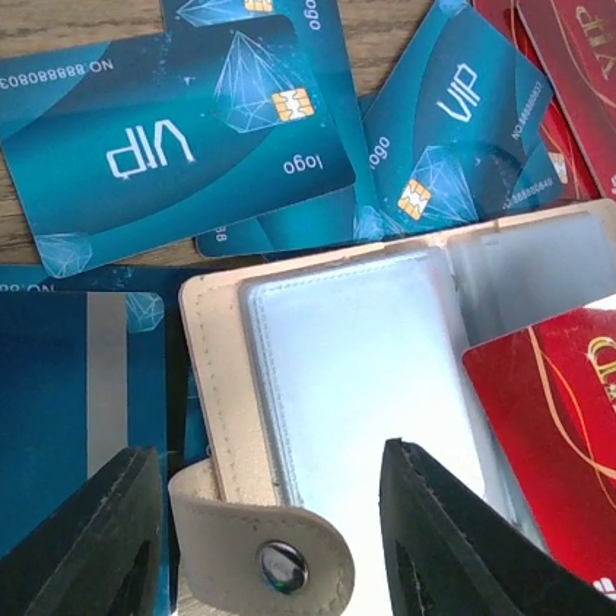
Scrolling through this picture from its upper end, which of the red VIP card @ <599, 393> or the red credit card @ <581, 32> do you come across first?
the red credit card
Suppose we store range-from-camera for the red VIP card @ <599, 393> and the red credit card @ <581, 32>. Which gets the maximum of the two ranges, the red VIP card @ <599, 393> or the red credit card @ <581, 32>?
the red credit card
